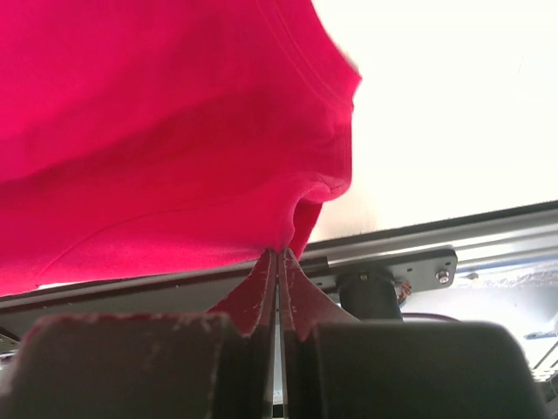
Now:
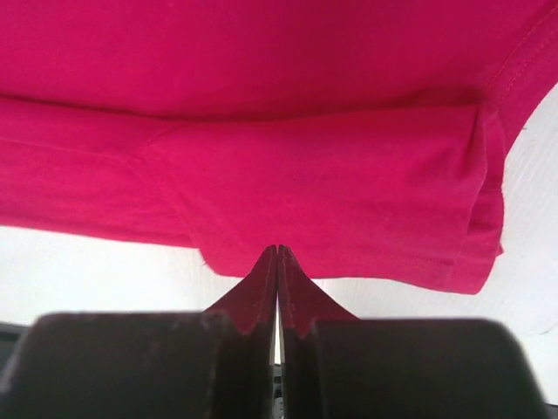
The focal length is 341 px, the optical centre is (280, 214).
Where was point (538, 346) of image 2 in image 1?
[503, 132]
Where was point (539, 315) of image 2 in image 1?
[485, 90]
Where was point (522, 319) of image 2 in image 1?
[470, 103]
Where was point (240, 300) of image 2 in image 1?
on the gripper
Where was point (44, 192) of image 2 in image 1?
out of view
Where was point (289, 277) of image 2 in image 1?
on the gripper
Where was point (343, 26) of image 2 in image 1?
out of view
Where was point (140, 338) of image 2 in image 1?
on the gripper
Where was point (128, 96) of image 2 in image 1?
out of view
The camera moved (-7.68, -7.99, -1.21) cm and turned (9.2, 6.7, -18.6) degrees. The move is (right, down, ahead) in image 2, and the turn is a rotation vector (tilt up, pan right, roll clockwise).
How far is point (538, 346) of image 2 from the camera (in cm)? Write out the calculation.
Match in image 1: (503, 132)
Lens distortion: small
Corrected for the turn = (503, 132) rotated by (-9.2, -6.7, 18.6) degrees = (453, 254)
Disparity in y = 254 − 346 = -92 px
Pixels from centre = 254 − 214 = 40 px
Depth = (focal length × move down − pixels from centre × move ahead) / disparity = (341 × (-7.99) − 40 × (-1.21)) / (-92) = (-2724.59 − (-48.4)) / (-92) = -2676.19 / (-92) = 29.1 cm
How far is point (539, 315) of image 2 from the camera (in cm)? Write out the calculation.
Match in image 1: (485, 90)
Lens distortion: small
Corrected for the turn = (485, 90) rotated by (-9.2, -6.7, 18.6) degrees = (447, 212)
Disparity in y = 212 − 315 = -103 px
Pixels from centre = 212 − 214 = -2 px
Depth = (focal length × move down − pixels from centre × move ahead) / disparity = (341 × (-7.99) − (-2) × (-1.21)) / (-103) = (-2724.59 − 2.42) / (-103) = -2727.01 / (-103) = 26.5 cm
